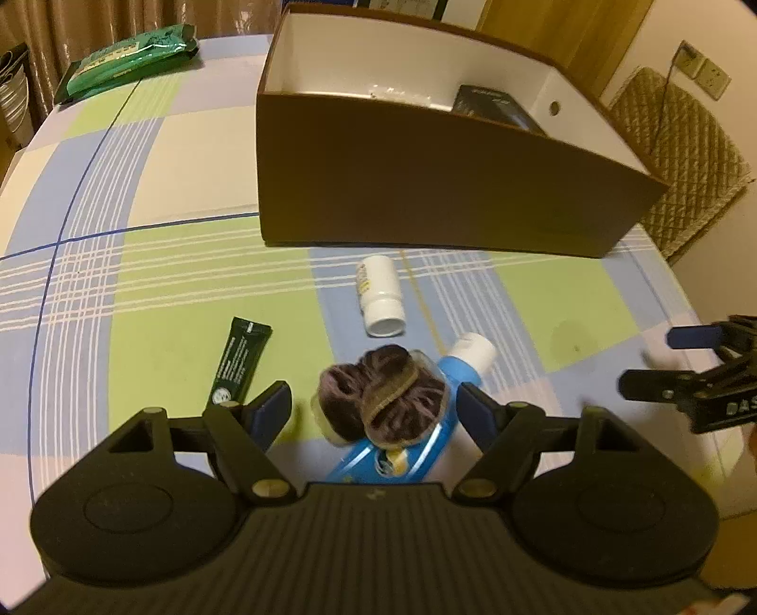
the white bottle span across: 27mm
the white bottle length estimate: 53mm
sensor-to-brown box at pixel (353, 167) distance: 196mm
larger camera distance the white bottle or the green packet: the green packet
